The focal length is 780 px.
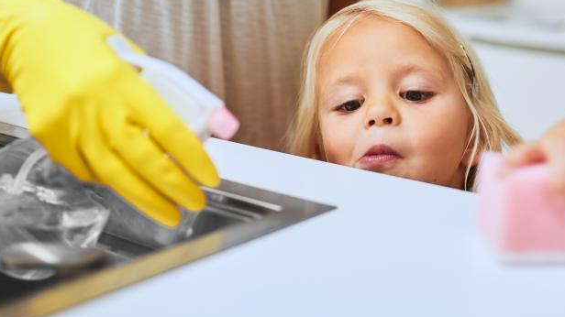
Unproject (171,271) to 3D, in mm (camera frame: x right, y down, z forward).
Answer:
(-80, 81, 565)

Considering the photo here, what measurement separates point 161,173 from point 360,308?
9.0 inches

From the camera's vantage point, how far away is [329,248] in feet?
1.98

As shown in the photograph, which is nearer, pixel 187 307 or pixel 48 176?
pixel 187 307

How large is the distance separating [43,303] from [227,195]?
0.25 meters

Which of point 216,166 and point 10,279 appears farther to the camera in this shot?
point 216,166

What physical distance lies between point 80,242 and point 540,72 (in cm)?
176

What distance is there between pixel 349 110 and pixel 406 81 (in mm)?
98

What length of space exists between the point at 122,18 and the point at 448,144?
58cm

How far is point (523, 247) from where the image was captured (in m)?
0.56

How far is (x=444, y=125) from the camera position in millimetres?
1194

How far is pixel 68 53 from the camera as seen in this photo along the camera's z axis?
691 mm

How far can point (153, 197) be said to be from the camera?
678 mm

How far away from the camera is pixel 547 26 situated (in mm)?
2303

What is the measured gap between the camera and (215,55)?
4.55 ft

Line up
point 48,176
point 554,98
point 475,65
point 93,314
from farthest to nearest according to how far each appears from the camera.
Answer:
point 554,98 > point 475,65 > point 48,176 > point 93,314

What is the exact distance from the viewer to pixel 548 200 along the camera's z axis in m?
0.54

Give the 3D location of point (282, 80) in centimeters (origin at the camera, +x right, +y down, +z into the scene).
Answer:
(0, -15, 149)

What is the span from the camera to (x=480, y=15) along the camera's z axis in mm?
2444

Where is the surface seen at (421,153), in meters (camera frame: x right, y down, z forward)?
(0.21, -0.01, 1.18)

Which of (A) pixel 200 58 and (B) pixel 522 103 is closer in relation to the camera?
(A) pixel 200 58

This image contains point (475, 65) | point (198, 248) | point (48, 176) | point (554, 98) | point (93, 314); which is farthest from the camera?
point (554, 98)

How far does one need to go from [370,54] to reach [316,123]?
160 mm
